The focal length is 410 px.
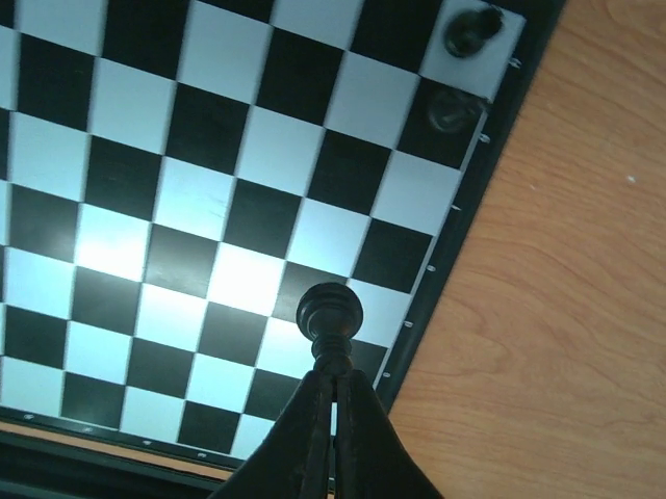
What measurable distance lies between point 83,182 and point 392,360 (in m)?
0.170

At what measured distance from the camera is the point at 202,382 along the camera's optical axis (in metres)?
0.215

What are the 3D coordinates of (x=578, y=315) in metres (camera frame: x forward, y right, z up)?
(0.224, 0.135, -0.037)

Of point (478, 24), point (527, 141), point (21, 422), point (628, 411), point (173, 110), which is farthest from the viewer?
point (628, 411)

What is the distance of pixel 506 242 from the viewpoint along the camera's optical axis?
0.209 meters

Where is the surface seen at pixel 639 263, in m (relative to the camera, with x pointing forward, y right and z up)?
(0.214, 0.162, -0.008)

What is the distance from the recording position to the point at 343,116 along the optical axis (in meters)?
0.172

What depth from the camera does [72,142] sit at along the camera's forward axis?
17.4cm

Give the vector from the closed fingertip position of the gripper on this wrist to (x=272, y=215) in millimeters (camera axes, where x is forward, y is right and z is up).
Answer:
(90, -29, 49)

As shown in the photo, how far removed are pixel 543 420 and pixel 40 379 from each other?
0.289 m

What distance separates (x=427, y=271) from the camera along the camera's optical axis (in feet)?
0.644

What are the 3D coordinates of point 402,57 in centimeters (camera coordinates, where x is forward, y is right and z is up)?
(16.5, 2.8, 7.8)

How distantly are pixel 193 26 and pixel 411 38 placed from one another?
0.287ft

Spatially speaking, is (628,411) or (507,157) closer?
(507,157)

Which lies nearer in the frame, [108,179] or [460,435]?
[108,179]

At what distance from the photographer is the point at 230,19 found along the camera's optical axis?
160 millimetres

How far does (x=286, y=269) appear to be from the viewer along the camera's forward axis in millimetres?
195

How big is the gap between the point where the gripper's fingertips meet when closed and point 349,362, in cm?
0.8

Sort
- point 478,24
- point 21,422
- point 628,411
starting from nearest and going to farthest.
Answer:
point 478,24
point 21,422
point 628,411

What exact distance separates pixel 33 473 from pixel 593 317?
0.343 metres

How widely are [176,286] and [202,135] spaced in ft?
0.240

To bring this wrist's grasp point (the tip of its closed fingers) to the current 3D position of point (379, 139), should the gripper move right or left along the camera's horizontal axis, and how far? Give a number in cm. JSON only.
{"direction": "right", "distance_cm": 1.9}

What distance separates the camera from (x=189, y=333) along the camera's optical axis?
20.5 centimetres

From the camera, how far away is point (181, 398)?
0.219 m

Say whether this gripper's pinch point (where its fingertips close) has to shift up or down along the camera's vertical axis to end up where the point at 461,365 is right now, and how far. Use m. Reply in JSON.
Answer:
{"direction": "down", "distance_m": 0.033}

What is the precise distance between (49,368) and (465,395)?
231 millimetres

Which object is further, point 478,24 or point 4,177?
point 4,177
